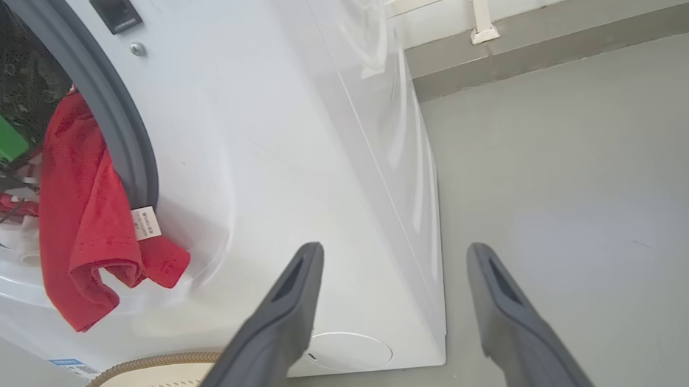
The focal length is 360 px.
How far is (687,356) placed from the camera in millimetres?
307

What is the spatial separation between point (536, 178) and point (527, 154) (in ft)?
0.205

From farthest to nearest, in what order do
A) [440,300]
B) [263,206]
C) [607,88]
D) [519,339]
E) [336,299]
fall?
[607,88] > [440,300] > [336,299] > [263,206] > [519,339]

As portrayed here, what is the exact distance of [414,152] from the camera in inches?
17.43

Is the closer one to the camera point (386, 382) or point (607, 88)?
point (386, 382)

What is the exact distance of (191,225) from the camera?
300mm

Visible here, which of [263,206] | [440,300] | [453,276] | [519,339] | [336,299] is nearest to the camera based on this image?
[519,339]

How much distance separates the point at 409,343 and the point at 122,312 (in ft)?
0.944

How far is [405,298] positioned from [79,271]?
23.6 centimetres

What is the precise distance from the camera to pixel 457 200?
58.4 centimetres

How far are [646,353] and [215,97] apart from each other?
445 millimetres

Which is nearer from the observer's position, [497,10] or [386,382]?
[386,382]

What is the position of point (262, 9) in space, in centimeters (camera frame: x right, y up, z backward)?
(-3.6, 8.3, -16.6)

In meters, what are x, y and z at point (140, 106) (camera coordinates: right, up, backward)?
(-0.124, 0.053, -0.234)

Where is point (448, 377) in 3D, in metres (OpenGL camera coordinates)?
(0.116, -0.203, -0.391)

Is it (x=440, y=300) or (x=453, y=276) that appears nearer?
(x=440, y=300)

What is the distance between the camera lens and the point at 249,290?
32.4 cm

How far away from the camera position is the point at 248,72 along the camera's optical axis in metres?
0.188

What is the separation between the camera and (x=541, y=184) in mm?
534

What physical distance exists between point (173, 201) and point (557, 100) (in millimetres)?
673

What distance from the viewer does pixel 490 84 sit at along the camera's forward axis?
2.541 feet

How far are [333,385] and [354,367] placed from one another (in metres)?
0.048

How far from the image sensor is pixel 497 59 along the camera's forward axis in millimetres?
739
